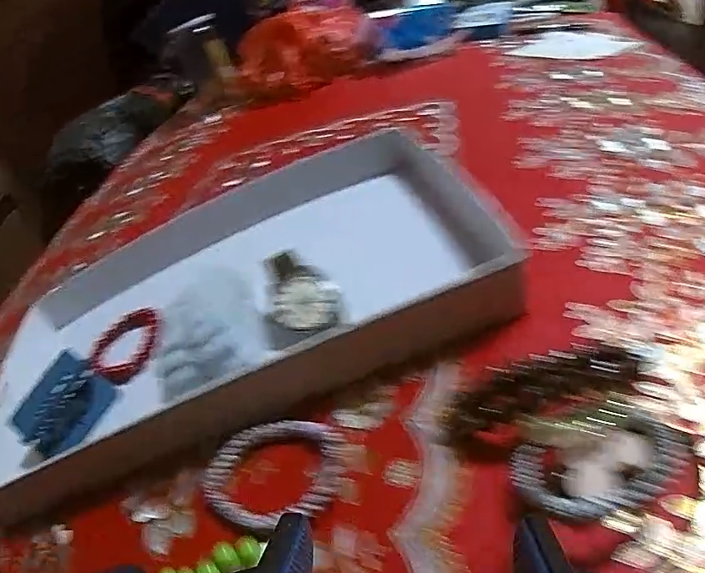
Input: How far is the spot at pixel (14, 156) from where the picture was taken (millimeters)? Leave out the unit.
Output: 1087
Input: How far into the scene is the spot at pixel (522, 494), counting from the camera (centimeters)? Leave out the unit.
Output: 15.3
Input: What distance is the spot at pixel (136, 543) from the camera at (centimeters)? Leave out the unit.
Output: 20.2
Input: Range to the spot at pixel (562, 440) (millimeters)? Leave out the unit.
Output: 164
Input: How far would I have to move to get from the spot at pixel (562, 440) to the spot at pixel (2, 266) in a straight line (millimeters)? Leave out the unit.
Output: 1098
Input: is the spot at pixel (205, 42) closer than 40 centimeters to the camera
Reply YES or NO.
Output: NO
